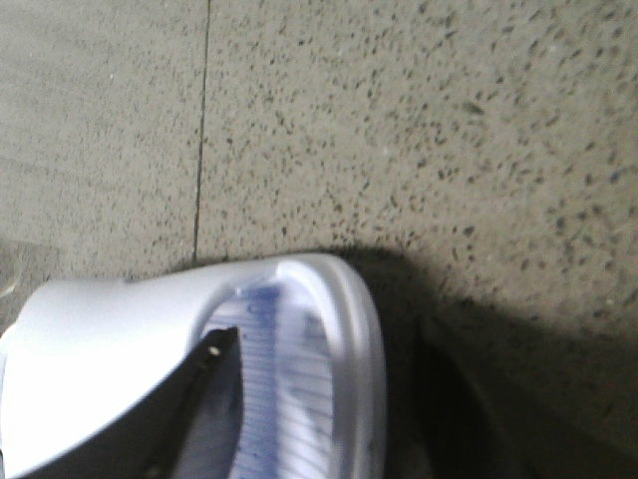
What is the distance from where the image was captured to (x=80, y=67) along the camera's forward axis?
1.108 ft

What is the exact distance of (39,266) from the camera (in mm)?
321

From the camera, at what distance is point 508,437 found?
0.08 meters

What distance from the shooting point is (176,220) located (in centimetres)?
22.7

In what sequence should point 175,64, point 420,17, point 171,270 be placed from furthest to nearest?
1. point 175,64
2. point 171,270
3. point 420,17

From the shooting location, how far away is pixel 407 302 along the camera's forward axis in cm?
14.1

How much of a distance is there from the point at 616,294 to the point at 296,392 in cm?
7.9

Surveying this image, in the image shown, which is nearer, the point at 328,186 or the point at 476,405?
the point at 476,405

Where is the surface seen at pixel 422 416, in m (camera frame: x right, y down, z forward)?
(0.028, 0.050, 0.131)

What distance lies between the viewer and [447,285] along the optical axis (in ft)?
0.44

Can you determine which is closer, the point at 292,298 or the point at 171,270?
the point at 292,298

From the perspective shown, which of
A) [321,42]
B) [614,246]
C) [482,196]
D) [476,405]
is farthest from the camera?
[321,42]

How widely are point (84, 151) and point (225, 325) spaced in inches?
8.74

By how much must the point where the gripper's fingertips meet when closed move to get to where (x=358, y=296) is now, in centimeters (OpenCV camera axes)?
(0.7, -1.5, 0.5)

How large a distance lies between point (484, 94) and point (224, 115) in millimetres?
119

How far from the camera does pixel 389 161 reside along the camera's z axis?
15.4 centimetres

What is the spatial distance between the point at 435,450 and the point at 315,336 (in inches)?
1.68

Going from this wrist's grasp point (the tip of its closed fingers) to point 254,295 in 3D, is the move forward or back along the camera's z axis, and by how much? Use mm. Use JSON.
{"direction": "forward", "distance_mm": 22}

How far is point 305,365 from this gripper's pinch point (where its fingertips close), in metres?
0.01

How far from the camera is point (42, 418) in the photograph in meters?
0.15

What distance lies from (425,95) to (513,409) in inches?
3.94

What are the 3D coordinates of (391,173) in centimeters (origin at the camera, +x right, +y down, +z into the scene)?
(2.3, -1.7, 15.3)

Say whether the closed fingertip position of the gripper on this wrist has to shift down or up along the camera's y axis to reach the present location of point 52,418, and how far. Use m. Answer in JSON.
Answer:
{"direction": "down", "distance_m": 0.026}

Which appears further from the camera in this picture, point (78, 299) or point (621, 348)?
point (78, 299)

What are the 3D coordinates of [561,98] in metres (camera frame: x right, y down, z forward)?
(0.061, -0.032, 0.123)

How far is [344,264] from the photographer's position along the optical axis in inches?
5.12

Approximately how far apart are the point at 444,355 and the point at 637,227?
51 millimetres
